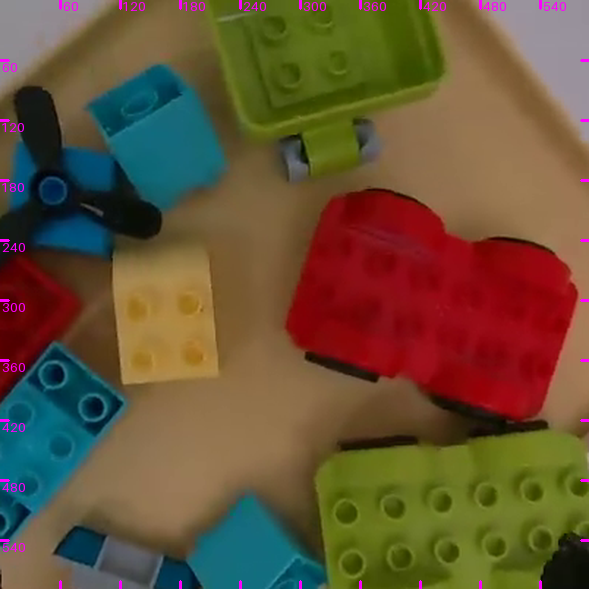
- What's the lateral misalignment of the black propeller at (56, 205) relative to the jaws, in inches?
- Left: 2.6 inches.
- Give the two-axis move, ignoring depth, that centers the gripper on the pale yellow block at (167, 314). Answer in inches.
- Left: 1.3 inches, up: 0.1 inches.
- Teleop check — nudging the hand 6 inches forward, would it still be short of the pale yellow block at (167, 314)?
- No.
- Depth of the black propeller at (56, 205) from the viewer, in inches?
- Around 7.0 inches.
